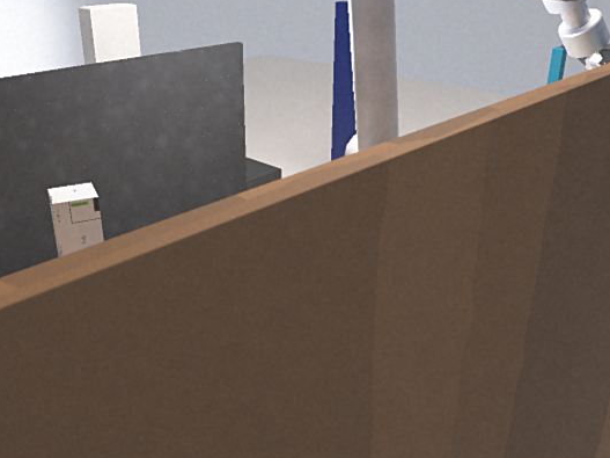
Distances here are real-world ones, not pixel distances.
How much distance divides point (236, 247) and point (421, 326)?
7.70 inches

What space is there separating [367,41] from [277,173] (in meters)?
1.203

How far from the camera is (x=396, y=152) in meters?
0.352

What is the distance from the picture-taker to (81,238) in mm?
1042

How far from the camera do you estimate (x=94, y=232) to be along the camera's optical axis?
1048 mm

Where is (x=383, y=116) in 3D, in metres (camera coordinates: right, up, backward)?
(0.148, 0.212, -1.194)

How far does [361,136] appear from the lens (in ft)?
4.023

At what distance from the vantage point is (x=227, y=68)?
5.138 ft

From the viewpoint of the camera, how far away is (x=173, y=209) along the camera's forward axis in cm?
157.4

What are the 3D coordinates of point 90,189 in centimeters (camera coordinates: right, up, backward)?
(-36.2, 6.6, -105.3)

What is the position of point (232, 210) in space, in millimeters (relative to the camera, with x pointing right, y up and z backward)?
(-32, 8, -277)

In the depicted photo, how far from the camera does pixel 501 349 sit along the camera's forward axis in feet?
1.812

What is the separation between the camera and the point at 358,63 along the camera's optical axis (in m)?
1.162

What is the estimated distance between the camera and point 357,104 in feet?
3.964
